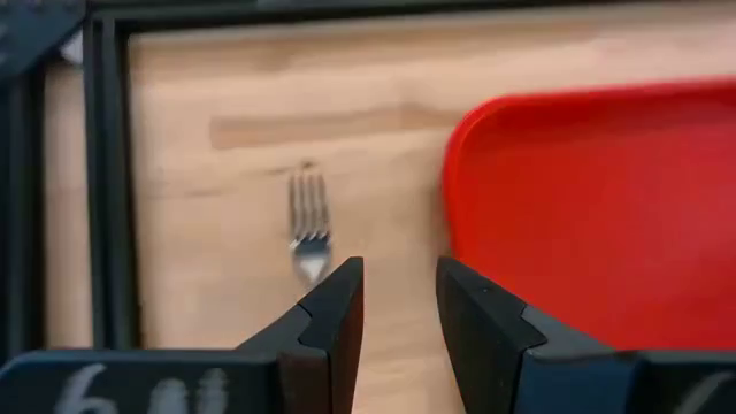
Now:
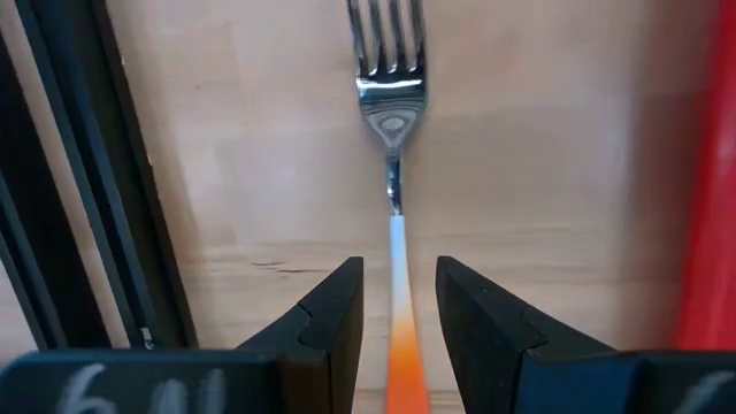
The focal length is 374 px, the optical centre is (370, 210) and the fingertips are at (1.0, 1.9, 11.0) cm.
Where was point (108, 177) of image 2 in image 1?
[117, 305]
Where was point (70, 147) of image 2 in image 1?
[96, 284]
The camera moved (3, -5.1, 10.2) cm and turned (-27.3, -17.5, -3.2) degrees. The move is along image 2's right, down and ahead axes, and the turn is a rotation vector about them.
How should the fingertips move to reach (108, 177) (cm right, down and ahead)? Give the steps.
In image 1: (117, 305)
Lens distortion: small
With the camera's turn undone = (117, 305) rotated by (27.3, 17.5, 3.2) degrees = (260, 112)
Disparity in x = 260 − 108 = 152 px
Pixels from centre = 260 − 370 = -110 px
Depth = (focal length × move right − pixels from centre × move ahead) / disparity = (374 × 3 − (-110) × 10.2) / 152 = (1122 − (-1122)) / 152 = 2244 / 152 = 14.8 cm
Right of the camera = (x − centre x) × depth / focal length = (108 − 370) × 14.8 / 374 = -10.4 cm
Down from the camera = (y − centre y) × depth / focal length = (177 − 210) × 14.8 / 374 = -1.3 cm
From the fingertips = (right, down, depth) − fingertips = (-10.4, -1.3, 14.8) − (1.0, 1.9, 11.0) = (-11.4, -3.2, 3.8) cm
Is that point where the fingertips would close? no
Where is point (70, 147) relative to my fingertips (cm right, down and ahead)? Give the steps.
In image 1: (96, 284)
Lens distortion: small
With the camera's turn undone = (96, 284) rotated by (27.3, 17.5, 3.2) degrees = (241, 92)
Disparity in x = 241 − 70 = 171 px
Pixels from centre = 241 − 370 = -129 px
Depth = (focal length × move right − pixels from centre × move ahead) / disparity = (374 × 3 − (-129) × 10.2) / 171 = (1122 − (-1315.8)) / 171 = 2437.8 / 171 = 14.3 cm
Right of the camera = (x − centre x) × depth / focal length = (70 − 370) × 14.3 / 374 = -11.5 cm
Down from the camera = (y − centre y) × depth / focal length = (147 − 210) × 14.3 / 374 = -2.4 cm
From the fingertips = (right, down, depth) − fingertips = (-11.5, -2.4, 14.3) − (1.0, 1.9, 11.0) = (-12.5, -4.3, 3.3) cm
Is that point where the fingertips would close? no
